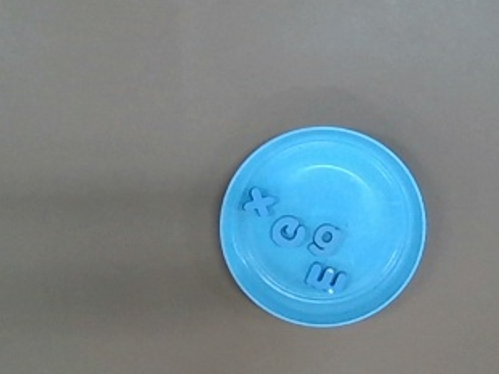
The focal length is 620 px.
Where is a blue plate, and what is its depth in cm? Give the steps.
Pixel: (360, 178)
Opposite edges: (250, 298), (394, 154)
Span in pixels = √((394 − 250)² + (298 − 154)²) = 204 px
Physical span ≈ 19.8 cm
Depth = focal length × physical span / span in pixels = 620 × 19.8 / 204 = 60.2 cm
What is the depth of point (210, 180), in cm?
61.1
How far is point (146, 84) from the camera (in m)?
0.593
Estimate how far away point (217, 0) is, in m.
0.580
